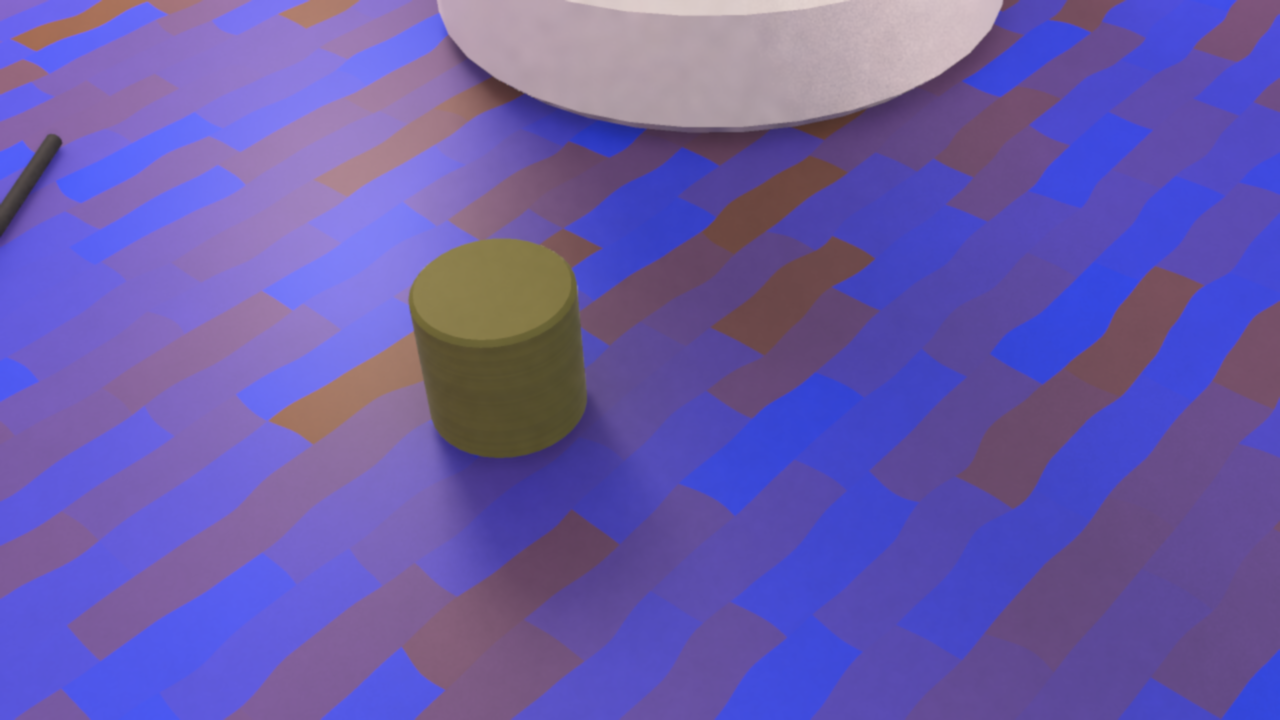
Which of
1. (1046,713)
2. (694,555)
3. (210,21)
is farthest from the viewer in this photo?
(210,21)

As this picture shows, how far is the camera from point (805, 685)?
8.04 inches

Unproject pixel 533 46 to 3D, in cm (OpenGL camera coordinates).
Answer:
(-2.3, 6.9, -30.8)

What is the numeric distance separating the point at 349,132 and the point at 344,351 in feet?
0.245

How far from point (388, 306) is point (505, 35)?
0.077 meters

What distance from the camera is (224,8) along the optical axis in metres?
0.362

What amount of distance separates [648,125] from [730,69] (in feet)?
0.079

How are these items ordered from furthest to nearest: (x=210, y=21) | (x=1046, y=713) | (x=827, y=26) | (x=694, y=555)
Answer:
(x=210, y=21) → (x=827, y=26) → (x=694, y=555) → (x=1046, y=713)

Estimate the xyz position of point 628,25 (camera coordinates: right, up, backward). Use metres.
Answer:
(-0.002, 0.070, -0.292)

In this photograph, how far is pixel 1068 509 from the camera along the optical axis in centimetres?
22.7

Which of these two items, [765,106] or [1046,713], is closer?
[1046,713]

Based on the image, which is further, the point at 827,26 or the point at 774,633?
the point at 827,26

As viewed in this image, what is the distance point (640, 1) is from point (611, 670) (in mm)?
145

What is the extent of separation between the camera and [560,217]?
290 millimetres

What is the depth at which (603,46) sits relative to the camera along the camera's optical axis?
0.978 feet

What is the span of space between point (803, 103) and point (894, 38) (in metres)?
0.024

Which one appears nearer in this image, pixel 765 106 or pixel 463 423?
pixel 463 423

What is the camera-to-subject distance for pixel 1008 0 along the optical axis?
0.349 metres

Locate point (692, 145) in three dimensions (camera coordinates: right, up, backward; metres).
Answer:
(0.012, 0.047, -0.308)

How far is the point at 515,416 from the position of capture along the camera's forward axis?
233 mm

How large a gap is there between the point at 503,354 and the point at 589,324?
0.144 feet

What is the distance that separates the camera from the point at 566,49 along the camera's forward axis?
30.3cm

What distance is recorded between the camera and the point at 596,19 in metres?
0.294
